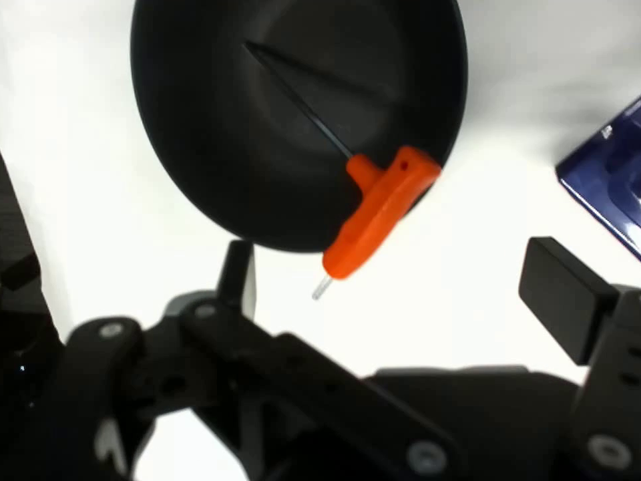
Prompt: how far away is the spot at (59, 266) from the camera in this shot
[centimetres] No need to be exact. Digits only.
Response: 47

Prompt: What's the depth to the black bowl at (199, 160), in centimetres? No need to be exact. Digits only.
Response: 32

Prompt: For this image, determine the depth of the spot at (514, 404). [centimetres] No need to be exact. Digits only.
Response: 9

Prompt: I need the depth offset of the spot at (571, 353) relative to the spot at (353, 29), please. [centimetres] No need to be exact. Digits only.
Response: -17

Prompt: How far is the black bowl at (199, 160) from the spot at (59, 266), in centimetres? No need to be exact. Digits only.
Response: 24

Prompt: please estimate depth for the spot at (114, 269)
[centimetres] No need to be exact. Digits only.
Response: 44

